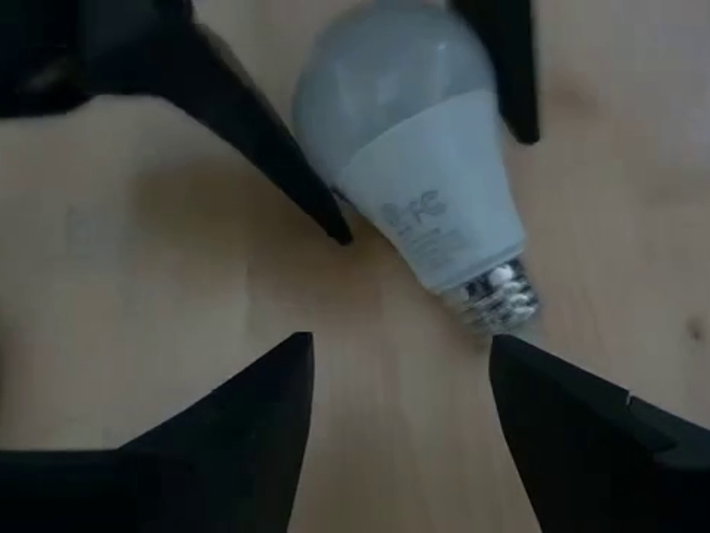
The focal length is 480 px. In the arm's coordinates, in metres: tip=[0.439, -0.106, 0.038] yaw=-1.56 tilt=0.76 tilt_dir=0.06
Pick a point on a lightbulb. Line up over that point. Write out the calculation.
Lightbulb: at (398, 123)
Where the gripper would land: (393, 382)
Gap right in the picture ≈ 0.001 m
Gap up in the picture ≈ 0.055 m
Picture right, in the arm's axes = (cos(yaw), sin(yaw)) = (cos(-1.56), sin(-1.56)) = (0.011, -1.000)
Picture up, in the arm's axes = (-sin(yaw), cos(yaw)) = (1.000, 0.011)
Move = gap right * picture right + gap up * picture up = 0.001 * (0.011, -1.000) + 0.055 * (1.000, 0.011) = (0.055, 0.000) m
Target = tip + move = (0.439, -0.106) + (0.055, 0.000) = (0.494, -0.106) m
Length of the move = sqrt(0.055^2 + 0.000^2) = 0.055 m
Already lined up (within 0.02 m)? 0.055 >= 0.02, so no
